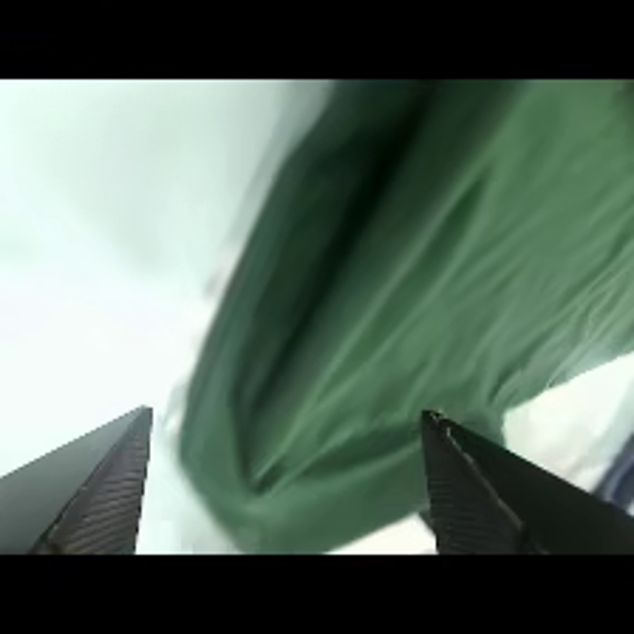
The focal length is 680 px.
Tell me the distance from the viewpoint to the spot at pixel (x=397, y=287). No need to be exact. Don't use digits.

two hundred eighty-six millimetres

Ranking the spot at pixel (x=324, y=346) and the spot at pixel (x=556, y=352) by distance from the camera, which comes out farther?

the spot at pixel (x=556, y=352)

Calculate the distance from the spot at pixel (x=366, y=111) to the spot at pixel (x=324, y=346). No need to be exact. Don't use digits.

ninety millimetres

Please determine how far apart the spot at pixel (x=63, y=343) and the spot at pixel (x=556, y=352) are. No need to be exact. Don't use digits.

three hundred forty-seven millimetres

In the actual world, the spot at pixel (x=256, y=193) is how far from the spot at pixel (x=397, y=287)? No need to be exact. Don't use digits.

ninety-seven millimetres

